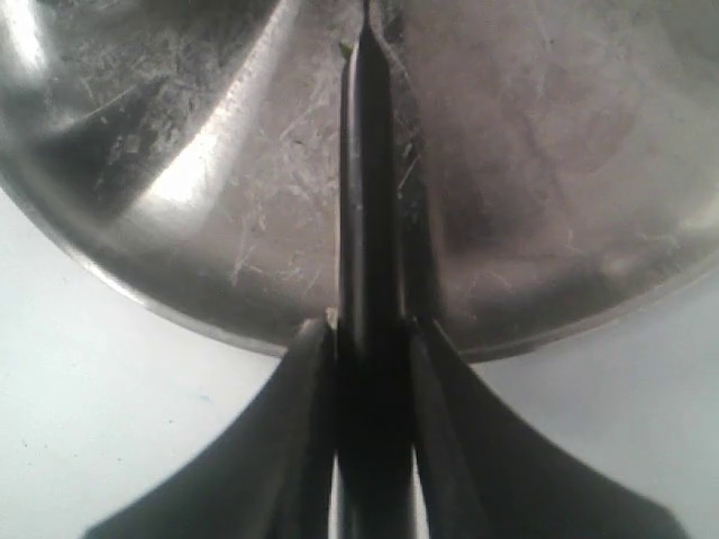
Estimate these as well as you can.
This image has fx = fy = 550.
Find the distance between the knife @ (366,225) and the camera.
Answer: Roughly 4.6 inches from the viewpoint.
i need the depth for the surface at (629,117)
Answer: The surface at (629,117) sits about 5.4 inches away.
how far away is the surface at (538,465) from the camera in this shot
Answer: Roughly 2.6 inches.
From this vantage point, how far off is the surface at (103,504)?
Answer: The surface at (103,504) sits about 7.0 inches away.
